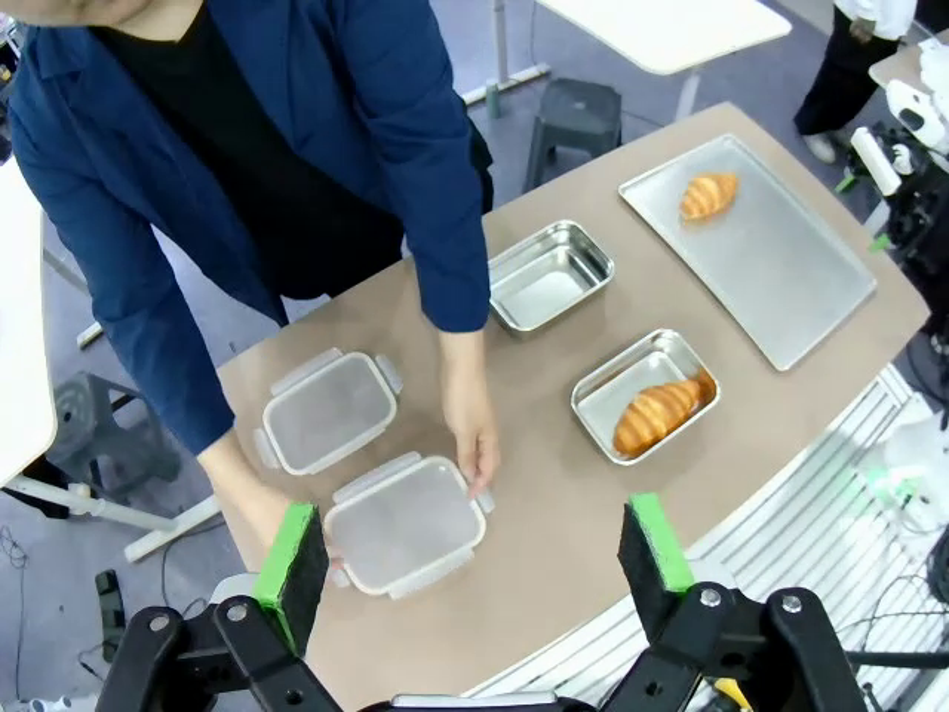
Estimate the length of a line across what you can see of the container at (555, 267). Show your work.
True span ≈ 12.4 cm
Edges: (522, 240), (568, 309)
Span in pixels = sqrt((568 - 522)^2 + (309 - 240)^2) = 83 px
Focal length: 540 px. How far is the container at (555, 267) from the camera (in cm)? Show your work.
Depth = focal length * true span / span in pixels = 540 * 12.4 / 83 = 80.7 cm
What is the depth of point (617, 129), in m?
1.561
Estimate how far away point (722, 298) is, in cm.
77.2
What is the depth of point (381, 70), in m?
0.455
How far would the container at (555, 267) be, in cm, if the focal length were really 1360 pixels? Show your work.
Depth = focal length * true span / span in pixels = 1360 * 12.4 / 83 = 203.2 cm
